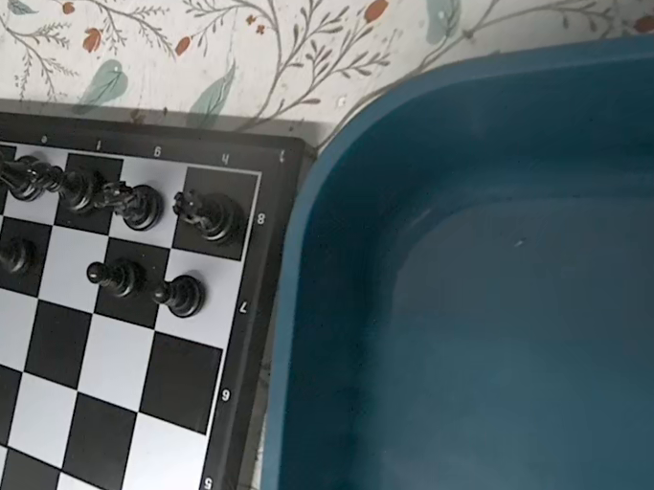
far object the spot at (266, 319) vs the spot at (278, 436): the spot at (266, 319)
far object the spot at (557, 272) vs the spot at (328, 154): the spot at (557, 272)
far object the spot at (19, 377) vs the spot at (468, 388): the spot at (19, 377)
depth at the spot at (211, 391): 23.8 centimetres
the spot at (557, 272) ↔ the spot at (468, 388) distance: 4.4 centimetres
